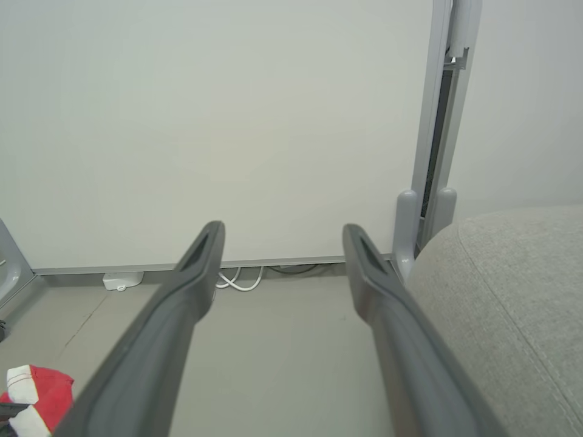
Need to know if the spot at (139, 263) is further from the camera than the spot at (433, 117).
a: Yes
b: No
a: Yes
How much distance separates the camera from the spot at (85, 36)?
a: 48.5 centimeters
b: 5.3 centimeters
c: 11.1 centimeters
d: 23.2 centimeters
a: 48.5 centimeters
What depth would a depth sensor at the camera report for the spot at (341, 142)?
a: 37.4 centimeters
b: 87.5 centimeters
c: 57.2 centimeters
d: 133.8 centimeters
c: 57.2 centimeters
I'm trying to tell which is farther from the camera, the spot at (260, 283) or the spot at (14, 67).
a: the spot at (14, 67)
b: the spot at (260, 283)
b: the spot at (260, 283)
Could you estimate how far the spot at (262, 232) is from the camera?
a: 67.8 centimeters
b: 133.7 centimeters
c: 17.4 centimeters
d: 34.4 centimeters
a: 67.8 centimeters
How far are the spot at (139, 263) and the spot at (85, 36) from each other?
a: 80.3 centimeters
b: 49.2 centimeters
b: 49.2 centimeters
